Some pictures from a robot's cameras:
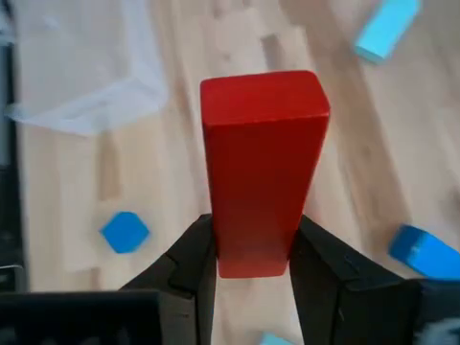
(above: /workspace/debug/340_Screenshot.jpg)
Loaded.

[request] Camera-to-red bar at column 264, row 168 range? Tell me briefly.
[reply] Somewhere near 69 mm.
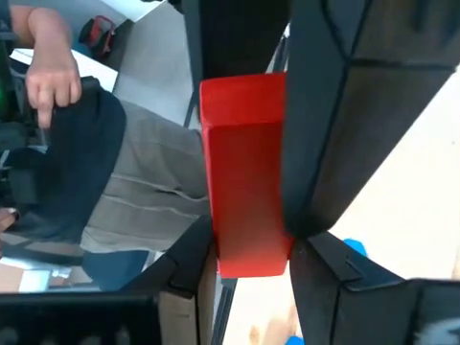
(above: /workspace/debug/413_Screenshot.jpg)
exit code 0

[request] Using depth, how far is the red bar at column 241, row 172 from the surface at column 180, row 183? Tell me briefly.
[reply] Approximately 775 mm.
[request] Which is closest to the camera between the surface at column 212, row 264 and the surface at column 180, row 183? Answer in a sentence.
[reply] The nearer one is the surface at column 212, row 264.
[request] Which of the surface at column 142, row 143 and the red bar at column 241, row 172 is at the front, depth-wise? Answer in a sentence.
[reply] The red bar at column 241, row 172 sits closer.
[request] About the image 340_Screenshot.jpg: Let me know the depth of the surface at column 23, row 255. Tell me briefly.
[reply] Looks like 356 mm.
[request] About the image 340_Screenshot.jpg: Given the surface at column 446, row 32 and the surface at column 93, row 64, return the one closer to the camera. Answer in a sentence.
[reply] It's the surface at column 446, row 32.
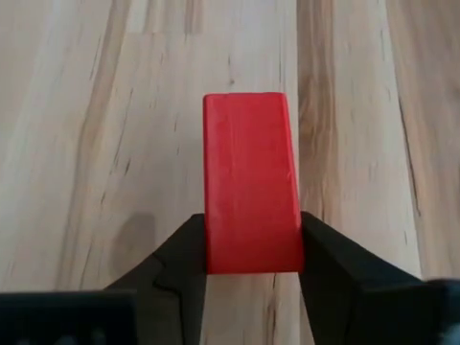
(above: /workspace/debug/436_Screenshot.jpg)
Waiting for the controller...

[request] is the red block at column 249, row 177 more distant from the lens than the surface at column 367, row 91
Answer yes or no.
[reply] no
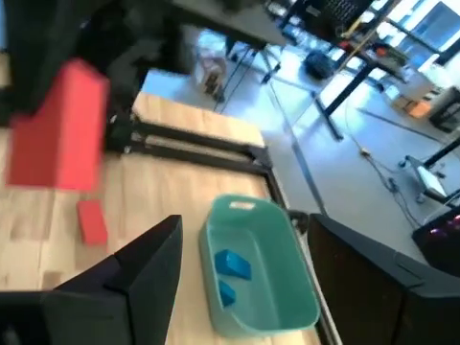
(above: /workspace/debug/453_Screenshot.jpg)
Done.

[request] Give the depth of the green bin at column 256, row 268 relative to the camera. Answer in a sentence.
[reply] The green bin at column 256, row 268 sits about 530 mm away.
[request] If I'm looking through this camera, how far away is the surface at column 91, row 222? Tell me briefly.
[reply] Close to 423 mm.
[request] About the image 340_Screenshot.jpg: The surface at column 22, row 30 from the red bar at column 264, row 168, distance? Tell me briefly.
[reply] Straight line: 495 mm.
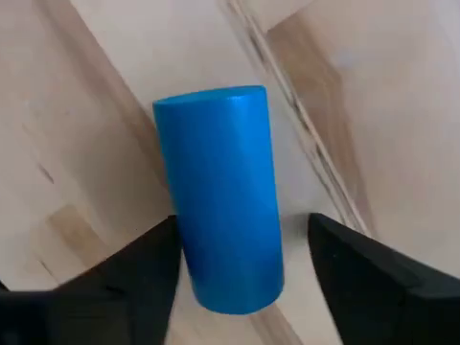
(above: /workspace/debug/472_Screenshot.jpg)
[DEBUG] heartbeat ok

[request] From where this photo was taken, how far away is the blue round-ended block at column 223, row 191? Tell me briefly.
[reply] Looks like 79 mm.
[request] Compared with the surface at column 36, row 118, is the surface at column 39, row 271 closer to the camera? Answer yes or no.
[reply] no
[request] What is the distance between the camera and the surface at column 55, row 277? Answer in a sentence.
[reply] It's 129 mm away.
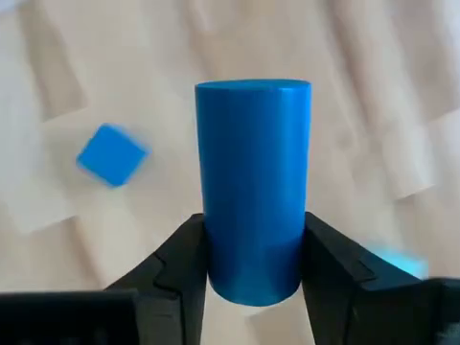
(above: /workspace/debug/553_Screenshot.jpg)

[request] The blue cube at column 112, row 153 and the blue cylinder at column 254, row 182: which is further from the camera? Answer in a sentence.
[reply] I'd go with the blue cube.
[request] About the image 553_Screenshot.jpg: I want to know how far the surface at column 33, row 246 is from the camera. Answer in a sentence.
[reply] The camera is 220 mm from the surface at column 33, row 246.
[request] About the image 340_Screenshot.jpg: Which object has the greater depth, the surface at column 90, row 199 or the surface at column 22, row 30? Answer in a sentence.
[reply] That's the surface at column 22, row 30.
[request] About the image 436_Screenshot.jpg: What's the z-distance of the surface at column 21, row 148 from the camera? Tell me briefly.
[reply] Around 141 mm.
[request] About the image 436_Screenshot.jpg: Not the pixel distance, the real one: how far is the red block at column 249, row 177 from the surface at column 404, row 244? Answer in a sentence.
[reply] The distance is about 70 mm.
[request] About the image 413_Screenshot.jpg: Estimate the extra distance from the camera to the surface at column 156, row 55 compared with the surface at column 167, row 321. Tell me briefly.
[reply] 2763 mm, approximately.
